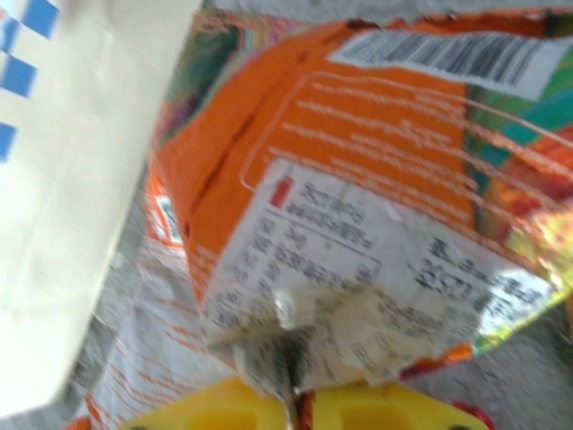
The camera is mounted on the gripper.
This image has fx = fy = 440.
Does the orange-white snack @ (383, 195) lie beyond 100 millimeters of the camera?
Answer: no
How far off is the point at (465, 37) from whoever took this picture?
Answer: It's 74 millimeters away.
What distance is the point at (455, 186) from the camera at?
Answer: Around 63 millimeters.
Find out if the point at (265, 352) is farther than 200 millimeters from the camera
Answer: no
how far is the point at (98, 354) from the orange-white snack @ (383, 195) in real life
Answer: Looks like 250 millimeters.
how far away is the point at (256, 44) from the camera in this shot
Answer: 96 millimeters or so.
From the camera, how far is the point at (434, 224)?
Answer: Around 62 millimeters.
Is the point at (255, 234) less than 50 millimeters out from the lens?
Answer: no
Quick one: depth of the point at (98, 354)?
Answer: It's 261 millimeters away.
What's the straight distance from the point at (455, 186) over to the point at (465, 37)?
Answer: It comes to 29 millimeters.
